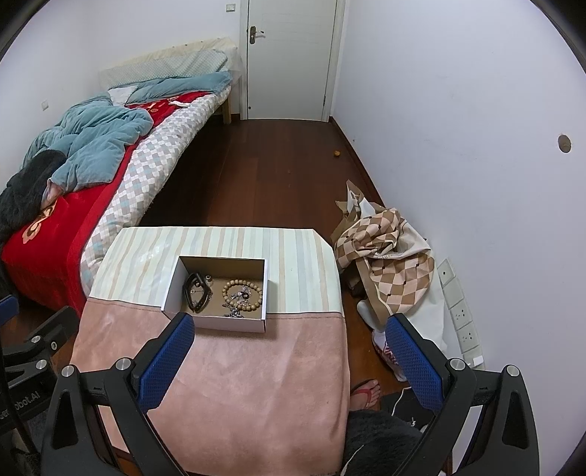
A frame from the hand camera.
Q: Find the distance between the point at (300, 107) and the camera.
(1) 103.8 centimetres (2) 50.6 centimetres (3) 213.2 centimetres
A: 3
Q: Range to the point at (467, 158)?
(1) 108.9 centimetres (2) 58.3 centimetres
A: 2
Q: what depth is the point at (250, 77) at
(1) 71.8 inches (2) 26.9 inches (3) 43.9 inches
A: 1
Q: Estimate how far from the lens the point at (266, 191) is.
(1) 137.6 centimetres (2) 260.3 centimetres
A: 1
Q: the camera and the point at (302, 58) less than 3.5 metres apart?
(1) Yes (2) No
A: 1
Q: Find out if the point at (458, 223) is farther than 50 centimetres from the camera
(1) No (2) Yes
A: 2
